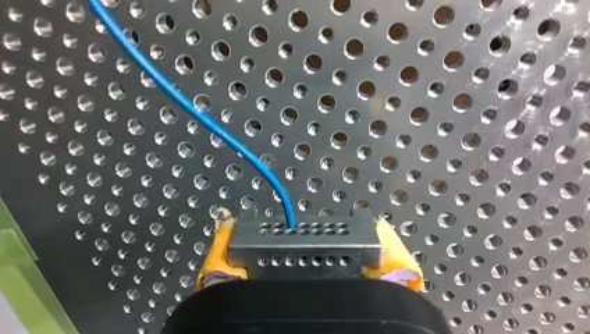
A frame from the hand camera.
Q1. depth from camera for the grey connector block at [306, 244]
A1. 0.11 m

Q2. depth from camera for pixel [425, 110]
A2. 0.20 m

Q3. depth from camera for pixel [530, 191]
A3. 0.21 m

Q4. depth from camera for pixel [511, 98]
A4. 0.19 m

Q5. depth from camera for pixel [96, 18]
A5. 0.20 m

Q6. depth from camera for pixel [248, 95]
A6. 0.21 m

